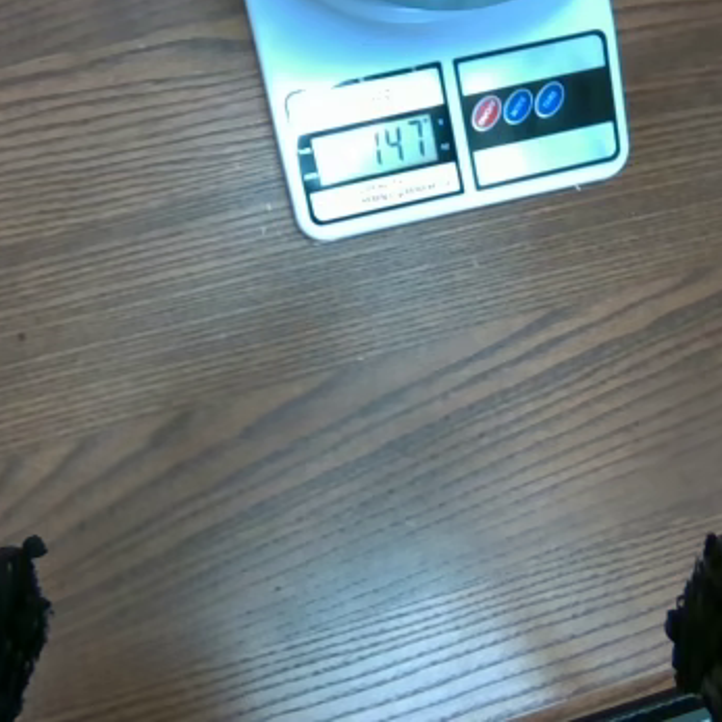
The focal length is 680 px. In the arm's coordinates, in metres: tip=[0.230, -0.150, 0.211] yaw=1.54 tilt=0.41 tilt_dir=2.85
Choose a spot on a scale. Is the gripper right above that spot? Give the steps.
Scale: at (448, 111)
Going straight down, the gripper lands at: (319, 392)
Error right in the image ≈ 0.054 m
Error up in the image ≈ 0.124 m
Image right, in the arm's axes = (cos(yaw), sin(yaw)) = (cos(1.54), sin(1.54)) = (0.031, 1.000)
Image up, in the arm's axes = (-sin(yaw), cos(yaw)) = (-1.000, 0.031)
Move = error right · image right + error up · image up = 0.054 · (0.031, 1.000) + 0.124 · (-1.000, 0.031) = (-0.122, 0.058) m
Goal = tip + move = (0.230, -0.150) + (-0.122, 0.058) = (0.108, -0.092) m
Distance to move = √((-0.122)² + 0.058²) = 0.135 m
Lined up (within 0.02 m)? 0.135 ≥ 0.02, so no
